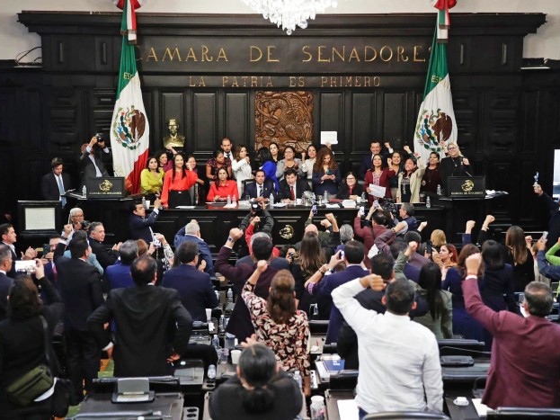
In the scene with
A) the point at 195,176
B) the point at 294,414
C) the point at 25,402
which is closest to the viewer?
the point at 294,414

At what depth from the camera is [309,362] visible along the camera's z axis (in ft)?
18.4

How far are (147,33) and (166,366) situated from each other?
9.79m

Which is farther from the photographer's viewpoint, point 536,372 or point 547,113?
point 547,113

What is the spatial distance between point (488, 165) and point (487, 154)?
21 cm

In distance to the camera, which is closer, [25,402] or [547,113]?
[25,402]

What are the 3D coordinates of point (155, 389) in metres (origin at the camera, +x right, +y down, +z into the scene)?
(-0.76, 1.10, 4.89)

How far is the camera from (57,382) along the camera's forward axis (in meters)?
5.07

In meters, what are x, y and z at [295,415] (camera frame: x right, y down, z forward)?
(0.08, 1.02, 3.95)

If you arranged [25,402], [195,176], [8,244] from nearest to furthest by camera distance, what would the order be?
[25,402], [8,244], [195,176]

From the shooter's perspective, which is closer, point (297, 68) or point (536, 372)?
point (536, 372)

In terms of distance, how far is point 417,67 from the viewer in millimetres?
14298

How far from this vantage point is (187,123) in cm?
1439

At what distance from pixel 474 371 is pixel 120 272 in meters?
3.00

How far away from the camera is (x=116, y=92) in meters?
14.1

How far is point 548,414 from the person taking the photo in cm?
410

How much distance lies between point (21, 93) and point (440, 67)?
290 inches

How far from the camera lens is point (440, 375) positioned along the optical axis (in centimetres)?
415

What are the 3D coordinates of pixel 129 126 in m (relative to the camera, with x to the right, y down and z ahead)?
(-2.60, -1.45, 13.93)

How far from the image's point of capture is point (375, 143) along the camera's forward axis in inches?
543

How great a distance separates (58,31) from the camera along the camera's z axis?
45.4 ft

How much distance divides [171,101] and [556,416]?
1121 centimetres

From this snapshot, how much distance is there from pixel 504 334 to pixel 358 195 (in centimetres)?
906
